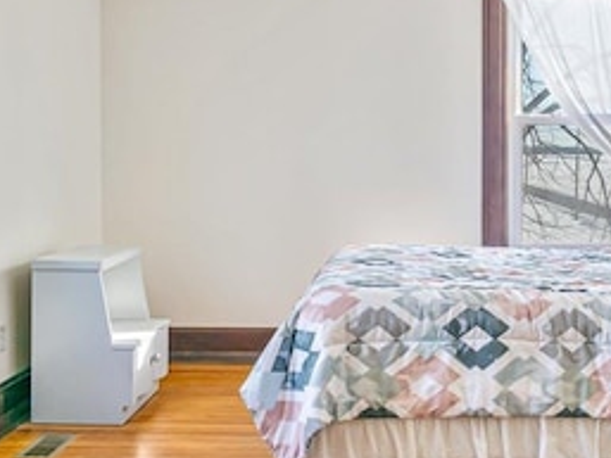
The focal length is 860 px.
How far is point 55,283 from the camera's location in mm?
3985

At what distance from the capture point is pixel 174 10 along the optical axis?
4910 mm

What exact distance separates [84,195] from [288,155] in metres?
1.11

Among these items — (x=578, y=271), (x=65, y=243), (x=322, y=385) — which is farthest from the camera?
(x=65, y=243)

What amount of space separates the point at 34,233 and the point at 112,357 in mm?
719

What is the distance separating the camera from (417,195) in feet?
15.8

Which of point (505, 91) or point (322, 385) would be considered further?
point (505, 91)

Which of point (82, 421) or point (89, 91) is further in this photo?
point (89, 91)

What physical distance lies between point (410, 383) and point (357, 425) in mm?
228

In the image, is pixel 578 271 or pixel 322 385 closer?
pixel 322 385

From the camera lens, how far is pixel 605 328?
9.23 feet

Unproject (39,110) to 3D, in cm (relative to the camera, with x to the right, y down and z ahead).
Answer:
(-123, -57, 421)

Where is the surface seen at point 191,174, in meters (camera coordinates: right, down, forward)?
(-0.63, -0.32, 4.98)

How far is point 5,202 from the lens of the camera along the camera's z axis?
3915 millimetres

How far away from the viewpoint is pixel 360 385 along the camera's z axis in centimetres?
290

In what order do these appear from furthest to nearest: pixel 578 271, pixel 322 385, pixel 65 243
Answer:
1. pixel 65 243
2. pixel 578 271
3. pixel 322 385

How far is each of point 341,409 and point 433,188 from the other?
2.16 meters

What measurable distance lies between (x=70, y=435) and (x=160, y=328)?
0.74 metres

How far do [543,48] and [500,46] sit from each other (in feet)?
0.81

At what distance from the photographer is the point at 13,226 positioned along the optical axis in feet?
13.1

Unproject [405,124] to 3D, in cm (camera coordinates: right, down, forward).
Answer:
(57, -59, 479)

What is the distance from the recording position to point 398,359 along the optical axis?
9.52 feet

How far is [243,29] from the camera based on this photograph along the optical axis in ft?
16.0
